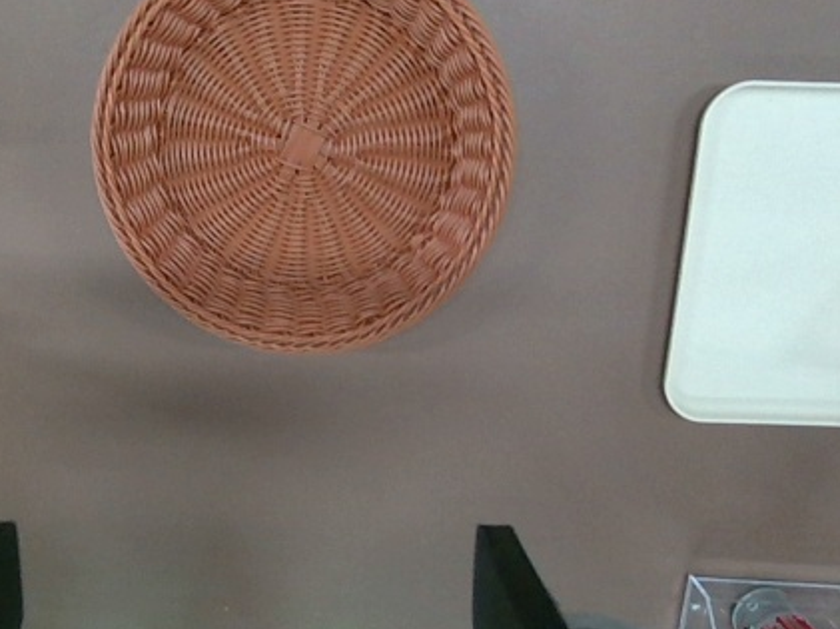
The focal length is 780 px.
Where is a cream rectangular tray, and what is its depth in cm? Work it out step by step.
Location: (817, 178)
Endpoints: (803, 423), (812, 84)
Size in pixels = sqrt((812 - 803)^2 + (423 - 84)^2) = 339 px
True size: about 26.8 cm
Depth = focal length * true size / size in pixels = 780 * 26.8 / 339 = 61.7 cm
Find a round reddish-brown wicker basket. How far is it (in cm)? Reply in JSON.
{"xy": [302, 122], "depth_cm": 57.3}
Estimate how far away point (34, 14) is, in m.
0.573
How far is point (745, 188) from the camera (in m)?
0.582
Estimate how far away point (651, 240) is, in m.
0.597
